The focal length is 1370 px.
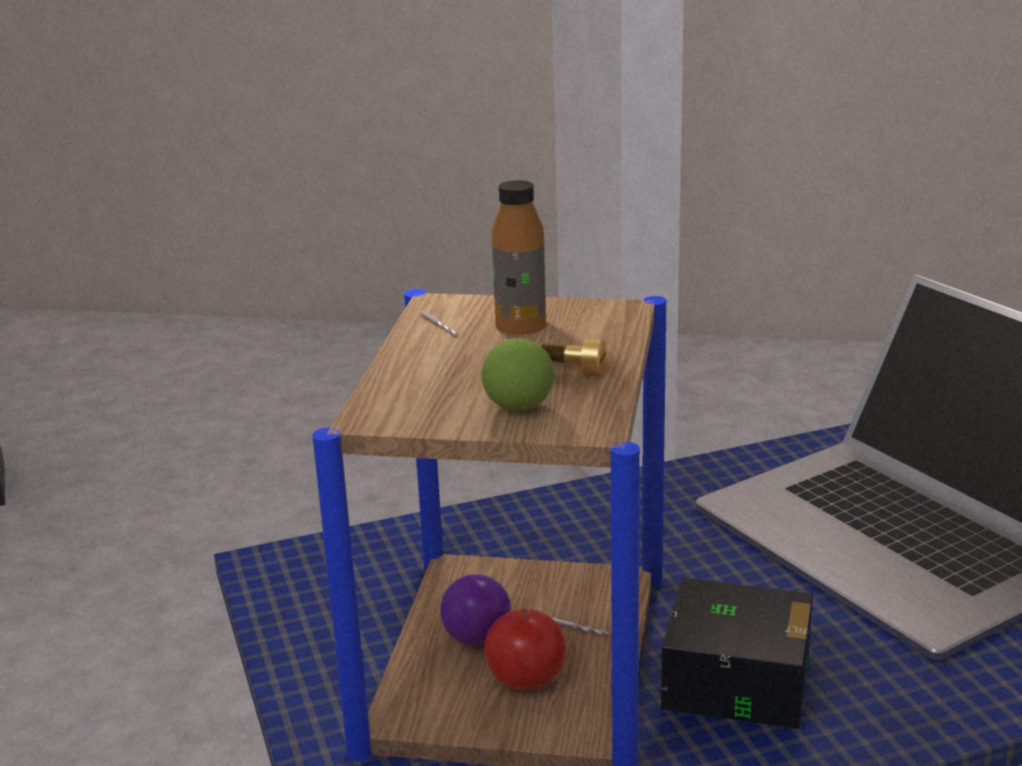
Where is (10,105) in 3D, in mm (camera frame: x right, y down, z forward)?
(-1473, -819, 4027)

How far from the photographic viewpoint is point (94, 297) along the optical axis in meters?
4.254

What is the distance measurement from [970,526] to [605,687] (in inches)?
18.87

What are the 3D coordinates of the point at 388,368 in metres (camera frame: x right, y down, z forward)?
(-0.103, -0.012, 1.149)

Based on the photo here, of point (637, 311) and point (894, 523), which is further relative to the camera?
point (894, 523)

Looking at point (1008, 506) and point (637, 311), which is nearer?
point (637, 311)

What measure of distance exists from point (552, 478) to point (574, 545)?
174.0cm

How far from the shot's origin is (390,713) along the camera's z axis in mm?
1196

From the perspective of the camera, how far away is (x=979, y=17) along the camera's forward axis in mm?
3441

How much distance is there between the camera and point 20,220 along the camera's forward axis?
4187 mm

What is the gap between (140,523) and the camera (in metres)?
3.087

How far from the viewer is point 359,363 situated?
3.841 meters

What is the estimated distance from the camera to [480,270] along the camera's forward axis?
13.058 ft

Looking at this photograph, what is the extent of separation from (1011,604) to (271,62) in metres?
2.975

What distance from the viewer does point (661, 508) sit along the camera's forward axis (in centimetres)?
135.5

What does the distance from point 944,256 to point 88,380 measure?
2378 mm

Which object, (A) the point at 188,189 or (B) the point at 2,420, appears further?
(A) the point at 188,189
